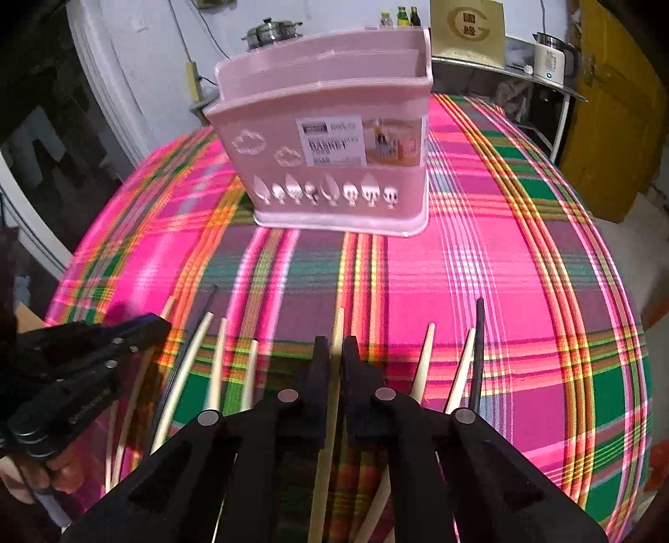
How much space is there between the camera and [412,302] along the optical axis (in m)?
0.147

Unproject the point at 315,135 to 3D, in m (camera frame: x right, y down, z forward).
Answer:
(-0.010, -0.083, 0.132)

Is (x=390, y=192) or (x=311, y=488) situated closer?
(x=311, y=488)

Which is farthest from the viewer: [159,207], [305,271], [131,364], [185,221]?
[159,207]

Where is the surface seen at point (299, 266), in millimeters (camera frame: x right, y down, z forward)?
(-23, -10, 177)

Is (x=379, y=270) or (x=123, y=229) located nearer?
(x=379, y=270)

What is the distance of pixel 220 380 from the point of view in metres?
0.139

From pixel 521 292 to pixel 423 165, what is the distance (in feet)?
0.335

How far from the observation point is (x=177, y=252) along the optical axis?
21.5 centimetres

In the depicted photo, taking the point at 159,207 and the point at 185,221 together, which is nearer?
the point at 185,221

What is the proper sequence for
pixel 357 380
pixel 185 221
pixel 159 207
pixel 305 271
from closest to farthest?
pixel 357 380 < pixel 305 271 < pixel 185 221 < pixel 159 207

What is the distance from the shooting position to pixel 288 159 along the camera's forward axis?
0.152m

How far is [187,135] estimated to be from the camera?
0.466 metres

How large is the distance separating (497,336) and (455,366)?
0.108 ft

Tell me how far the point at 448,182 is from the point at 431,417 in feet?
0.667

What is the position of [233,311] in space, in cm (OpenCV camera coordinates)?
(-6.7, 2.1, 16.6)

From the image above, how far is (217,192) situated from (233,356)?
200 mm

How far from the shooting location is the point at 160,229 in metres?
0.248

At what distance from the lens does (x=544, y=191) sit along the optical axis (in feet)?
0.584

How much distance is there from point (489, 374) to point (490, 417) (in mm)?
24

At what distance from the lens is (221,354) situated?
0.149 metres

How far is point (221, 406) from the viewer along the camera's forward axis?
13.0 centimetres

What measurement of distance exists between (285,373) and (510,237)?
0.182m
